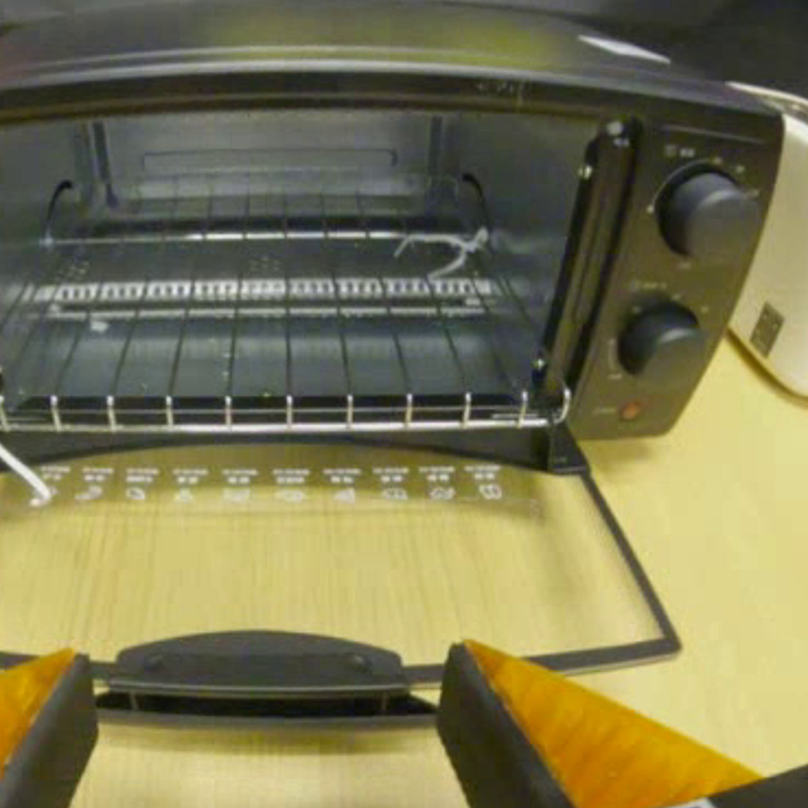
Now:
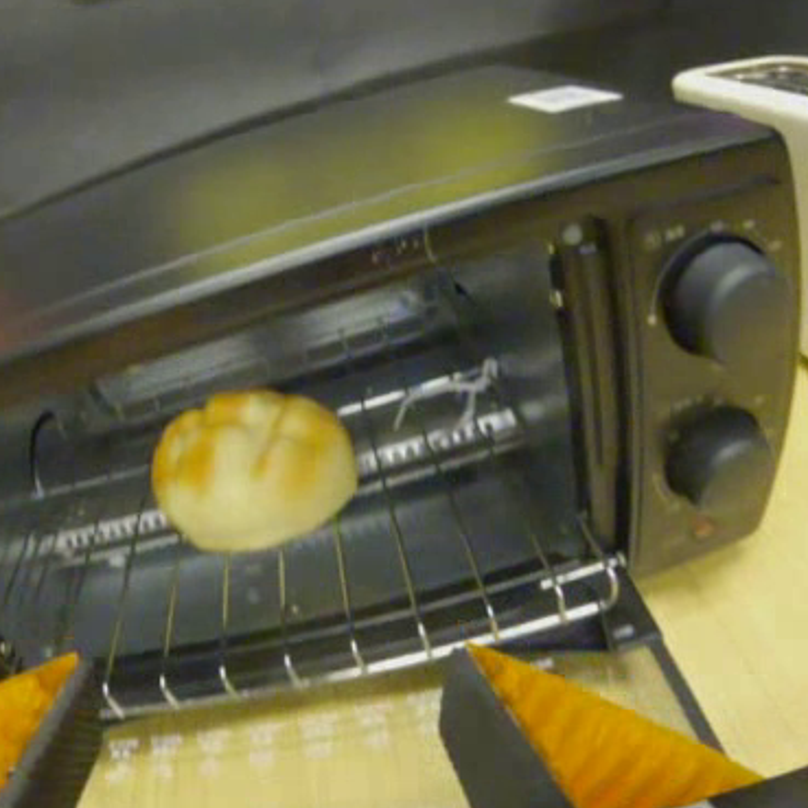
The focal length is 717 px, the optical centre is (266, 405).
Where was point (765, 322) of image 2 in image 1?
[730, 238]
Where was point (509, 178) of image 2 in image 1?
[587, 77]
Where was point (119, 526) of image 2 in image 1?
[113, 297]
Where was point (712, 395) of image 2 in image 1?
[673, 289]
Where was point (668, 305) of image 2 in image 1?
[665, 202]
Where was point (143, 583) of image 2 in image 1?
[129, 345]
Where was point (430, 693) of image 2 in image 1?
[365, 488]
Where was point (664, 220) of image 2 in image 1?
[683, 140]
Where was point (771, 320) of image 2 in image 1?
[735, 239]
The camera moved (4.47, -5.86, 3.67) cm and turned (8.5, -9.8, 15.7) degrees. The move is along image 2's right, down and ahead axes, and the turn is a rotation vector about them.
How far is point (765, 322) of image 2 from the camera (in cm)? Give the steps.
In image 1: (730, 238)
Lens distortion: too large to triangulate
Estimated depth ≈ 15.0 cm
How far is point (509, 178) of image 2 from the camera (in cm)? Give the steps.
In image 1: (587, 77)
Lens distortion: too large to triangulate
Estimated depth ≈ 15.2 cm
